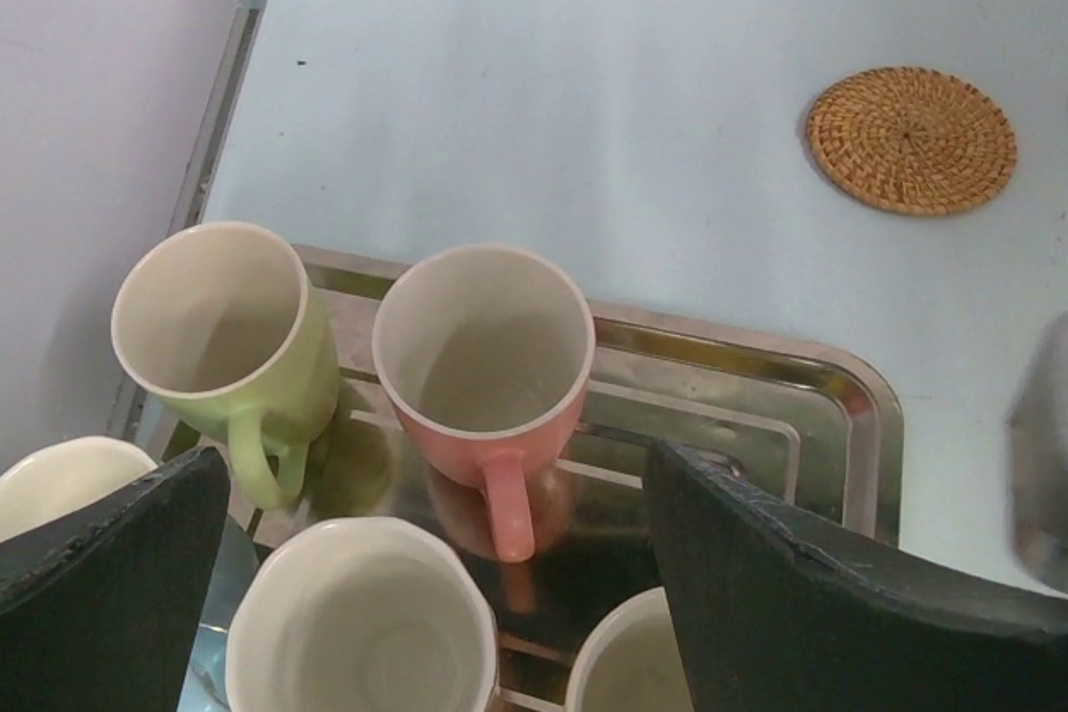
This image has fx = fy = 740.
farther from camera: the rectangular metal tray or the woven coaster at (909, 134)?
The woven coaster is further.
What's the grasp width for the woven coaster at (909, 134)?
Approximately 4.3 inches.
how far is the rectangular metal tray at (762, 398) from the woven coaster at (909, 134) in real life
It comes to 7.5 inches.
